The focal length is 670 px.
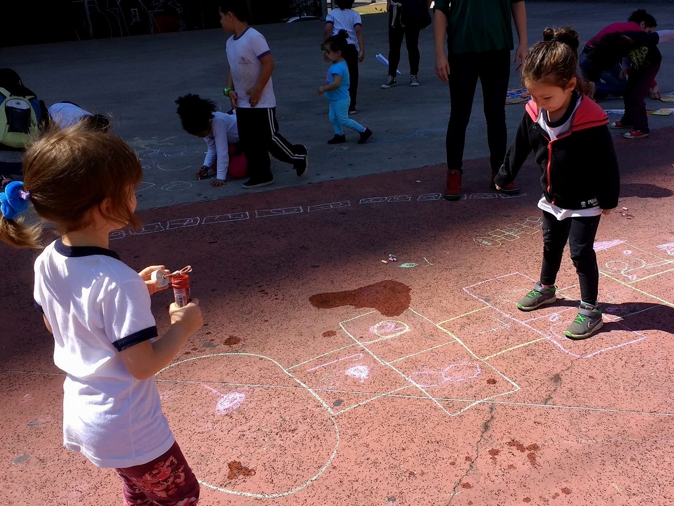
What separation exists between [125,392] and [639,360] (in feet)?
7.38

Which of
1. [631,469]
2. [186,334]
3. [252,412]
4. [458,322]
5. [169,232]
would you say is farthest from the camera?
[169,232]

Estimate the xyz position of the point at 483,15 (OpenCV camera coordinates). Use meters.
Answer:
(1.04, -1.68, 4.71)

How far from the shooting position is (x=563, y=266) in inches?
154

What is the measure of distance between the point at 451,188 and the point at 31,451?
3.42 meters

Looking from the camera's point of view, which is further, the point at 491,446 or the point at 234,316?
the point at 234,316

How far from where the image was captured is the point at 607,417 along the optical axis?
2.59m

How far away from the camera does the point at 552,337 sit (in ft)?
10.4

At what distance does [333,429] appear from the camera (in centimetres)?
267

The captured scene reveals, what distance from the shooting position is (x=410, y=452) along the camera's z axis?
249cm

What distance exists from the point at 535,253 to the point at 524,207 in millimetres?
861

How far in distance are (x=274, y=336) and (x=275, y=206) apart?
80.1 inches

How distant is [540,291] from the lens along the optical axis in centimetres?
342

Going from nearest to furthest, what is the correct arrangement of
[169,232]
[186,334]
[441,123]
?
1. [186,334]
2. [169,232]
3. [441,123]

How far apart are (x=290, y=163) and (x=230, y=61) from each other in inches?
37.5

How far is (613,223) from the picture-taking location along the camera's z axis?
4.43 meters

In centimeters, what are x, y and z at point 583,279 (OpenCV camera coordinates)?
(118, 13, 315)

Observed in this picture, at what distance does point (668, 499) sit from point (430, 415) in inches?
35.3

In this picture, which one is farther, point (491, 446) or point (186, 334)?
point (491, 446)

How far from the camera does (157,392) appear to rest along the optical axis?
1820 millimetres

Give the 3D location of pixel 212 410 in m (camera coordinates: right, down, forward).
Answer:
(-0.52, 0.66, 2.85)

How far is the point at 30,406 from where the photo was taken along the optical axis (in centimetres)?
299

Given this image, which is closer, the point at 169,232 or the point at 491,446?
the point at 491,446
